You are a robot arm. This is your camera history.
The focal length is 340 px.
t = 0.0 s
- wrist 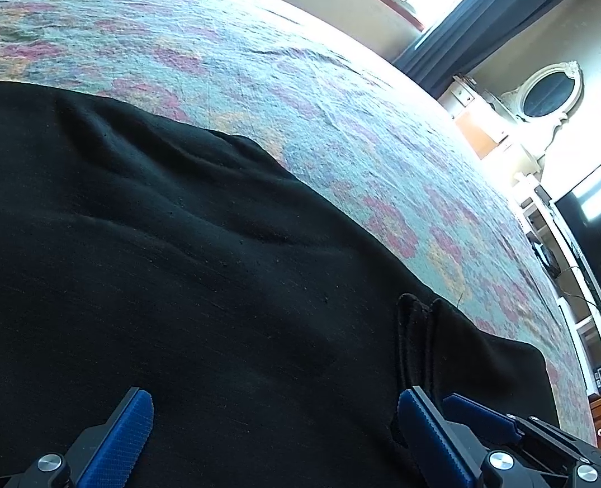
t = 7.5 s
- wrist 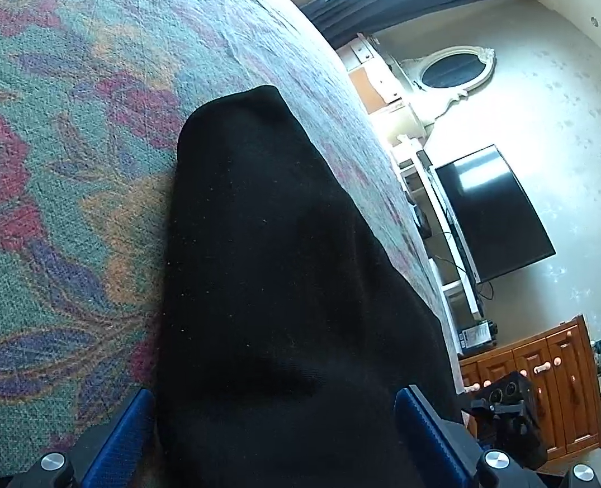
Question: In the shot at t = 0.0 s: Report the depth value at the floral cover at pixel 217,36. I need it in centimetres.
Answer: It's 43.7 cm away.

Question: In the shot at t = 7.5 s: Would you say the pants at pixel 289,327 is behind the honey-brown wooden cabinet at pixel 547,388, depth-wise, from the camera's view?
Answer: no

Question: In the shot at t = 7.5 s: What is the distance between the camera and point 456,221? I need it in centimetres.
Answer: 185.9 cm.

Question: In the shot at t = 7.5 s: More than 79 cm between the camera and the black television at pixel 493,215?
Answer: yes

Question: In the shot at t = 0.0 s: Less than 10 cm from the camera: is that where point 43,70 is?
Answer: no

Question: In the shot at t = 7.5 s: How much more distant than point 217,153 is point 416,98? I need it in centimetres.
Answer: 238.6 cm behind.

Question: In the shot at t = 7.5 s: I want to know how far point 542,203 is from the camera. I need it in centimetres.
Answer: Somewhere near 179.0 cm.

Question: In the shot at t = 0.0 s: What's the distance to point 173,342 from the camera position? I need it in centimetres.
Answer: That's 12.1 cm.

